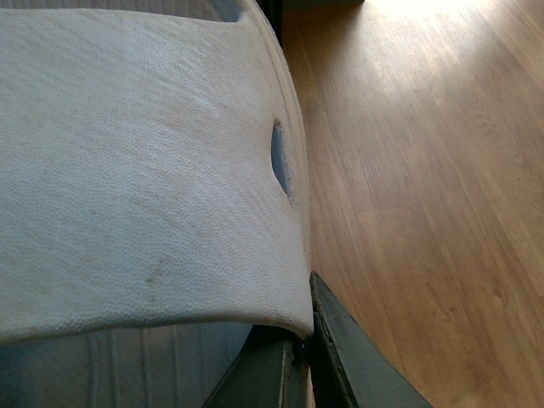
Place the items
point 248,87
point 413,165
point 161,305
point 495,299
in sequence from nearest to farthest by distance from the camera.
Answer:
1. point 161,305
2. point 248,87
3. point 495,299
4. point 413,165

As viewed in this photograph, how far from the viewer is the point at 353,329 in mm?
71

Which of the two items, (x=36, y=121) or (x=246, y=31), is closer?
(x=36, y=121)

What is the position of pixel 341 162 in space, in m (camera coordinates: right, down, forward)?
(0.124, -0.081, 0.609)

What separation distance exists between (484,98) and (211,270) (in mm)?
774

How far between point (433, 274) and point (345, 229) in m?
0.145

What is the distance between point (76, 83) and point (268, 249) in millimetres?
49

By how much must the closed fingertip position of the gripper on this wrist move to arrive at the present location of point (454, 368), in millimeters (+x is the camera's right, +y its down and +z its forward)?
(230, 187, 337)

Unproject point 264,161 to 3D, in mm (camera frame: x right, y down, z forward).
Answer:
(-2, -11, 78)

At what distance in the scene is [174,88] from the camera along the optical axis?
68mm

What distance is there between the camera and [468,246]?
518 mm

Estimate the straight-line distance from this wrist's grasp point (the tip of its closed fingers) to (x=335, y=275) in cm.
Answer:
43.1

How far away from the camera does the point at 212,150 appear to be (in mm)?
67

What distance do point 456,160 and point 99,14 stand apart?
64.0 cm

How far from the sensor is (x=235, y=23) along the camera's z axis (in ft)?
0.278

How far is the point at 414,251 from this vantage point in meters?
0.519

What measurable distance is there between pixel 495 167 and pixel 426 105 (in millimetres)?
175

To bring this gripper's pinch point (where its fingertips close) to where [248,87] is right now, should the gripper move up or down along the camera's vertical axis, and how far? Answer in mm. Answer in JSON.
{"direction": "up", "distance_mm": 51}

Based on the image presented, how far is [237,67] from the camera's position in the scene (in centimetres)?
8.0

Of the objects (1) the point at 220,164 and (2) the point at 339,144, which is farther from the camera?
(2) the point at 339,144

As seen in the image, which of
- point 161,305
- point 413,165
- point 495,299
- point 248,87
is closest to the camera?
point 161,305

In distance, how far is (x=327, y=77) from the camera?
2.337 feet

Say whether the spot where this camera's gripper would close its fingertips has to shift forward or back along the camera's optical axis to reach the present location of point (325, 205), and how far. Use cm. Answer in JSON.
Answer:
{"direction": "forward", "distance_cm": 47.5}

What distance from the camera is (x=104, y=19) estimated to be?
7.2cm

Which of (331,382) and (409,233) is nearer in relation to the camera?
(331,382)

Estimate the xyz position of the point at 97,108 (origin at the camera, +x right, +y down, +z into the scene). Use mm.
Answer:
(-33, -19, 63)

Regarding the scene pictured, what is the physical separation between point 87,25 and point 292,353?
0.079 meters
